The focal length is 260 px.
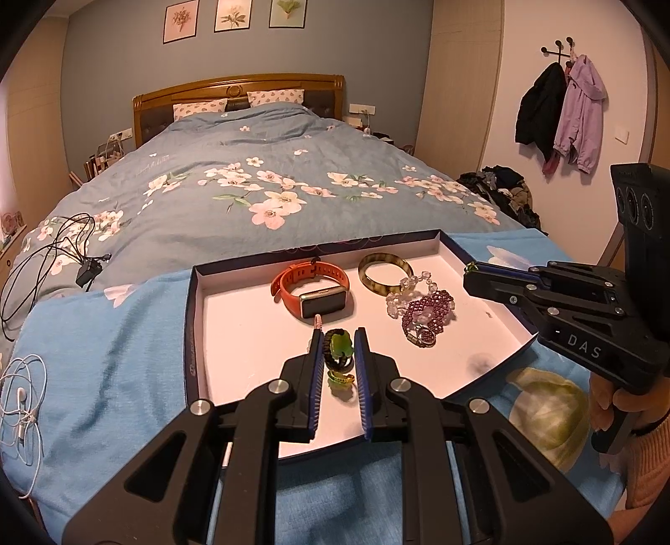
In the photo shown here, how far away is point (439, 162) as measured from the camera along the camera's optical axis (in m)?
2.145

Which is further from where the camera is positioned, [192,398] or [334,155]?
[334,155]

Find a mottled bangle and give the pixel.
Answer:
(383, 273)

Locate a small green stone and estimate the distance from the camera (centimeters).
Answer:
[338, 345], 12.4 centimeters

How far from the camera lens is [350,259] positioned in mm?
285

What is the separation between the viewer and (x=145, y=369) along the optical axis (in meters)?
0.158

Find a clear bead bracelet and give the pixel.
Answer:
(393,307)

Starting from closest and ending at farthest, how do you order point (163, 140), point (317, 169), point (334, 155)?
point (317, 169) → point (334, 155) → point (163, 140)

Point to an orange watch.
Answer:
(312, 289)

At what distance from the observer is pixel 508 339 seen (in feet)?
0.717

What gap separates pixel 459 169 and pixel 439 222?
1709 millimetres

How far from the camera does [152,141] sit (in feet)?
3.755

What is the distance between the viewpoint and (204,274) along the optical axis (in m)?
0.232

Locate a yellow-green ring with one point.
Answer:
(341,377)

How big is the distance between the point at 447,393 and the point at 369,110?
8.108 ft

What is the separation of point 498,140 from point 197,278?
203.1 cm

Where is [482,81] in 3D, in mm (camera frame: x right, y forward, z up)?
(1124, 1356, 1471)

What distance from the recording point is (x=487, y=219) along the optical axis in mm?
653

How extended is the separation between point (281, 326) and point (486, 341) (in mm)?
197

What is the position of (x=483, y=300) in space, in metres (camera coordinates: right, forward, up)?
(0.168, 0.263, -0.034)

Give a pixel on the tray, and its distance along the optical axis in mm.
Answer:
(191, 318), 183 mm

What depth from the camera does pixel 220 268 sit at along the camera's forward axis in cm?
23.7

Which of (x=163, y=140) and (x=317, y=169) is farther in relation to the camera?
(x=163, y=140)
